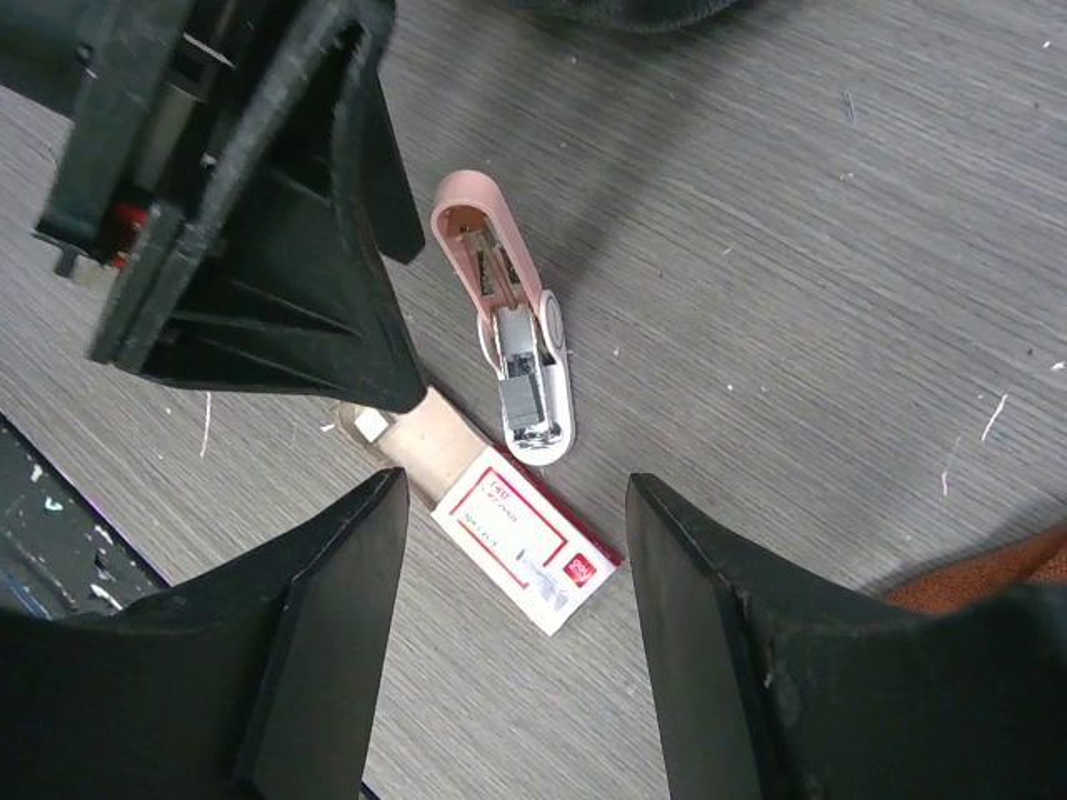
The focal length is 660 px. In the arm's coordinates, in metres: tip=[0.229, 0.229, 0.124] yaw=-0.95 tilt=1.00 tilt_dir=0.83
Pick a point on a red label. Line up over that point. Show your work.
Red label: at (579, 570)
Spot straight below the gripper: (605, 480)
Gap right in the image ≈ -0.009 m
Gap up in the image ≈ -0.033 m
Image right, in the arm's axes = (cos(yaw), sin(yaw)) = (cos(-0.95), sin(-0.95)) = (0.582, -0.813)
Image up, in the arm's axes = (-sin(yaw), cos(yaw)) = (0.813, 0.582)
Move = gap right × image right + gap up × image up = -0.009 × (0.582, -0.813) + (-0.033) × (0.813, 0.582) = (-0.032, -0.012) m
New position = tip + move = (0.229, 0.229) + (-0.032, -0.012) = (0.197, 0.217) m
Distance to move = √((-0.032)² + (-0.012)²) = 0.034 m
Lined up before moving (within 0.02 m)? 0.034 ≥ 0.02, so no
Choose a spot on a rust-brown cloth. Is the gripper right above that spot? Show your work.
Rust-brown cloth: at (957, 584)
Spot straight below the gripper: (605, 480)
Gap right in the image ≈ 0.116 m
Gap up in the image ≈ -0.032 m
Image right, in the arm's axes = (cos(yaw), sin(yaw)) = (cos(-0.95), sin(-0.95)) = (0.582, -0.813)
Image up, in the arm's axes = (-sin(yaw), cos(yaw)) = (0.813, 0.582)
Move = gap right × image right + gap up × image up = 0.116 × (0.582, -0.813) + (-0.032) × (0.813, 0.582) = (0.041, -0.113) m
New position = tip + move = (0.229, 0.229) + (0.041, -0.113) = (0.270, 0.116) m
Distance to move = √(0.041² + (-0.113)²) = 0.120 m
Lined up (within 0.02 m)? 0.120 ≥ 0.02, so no
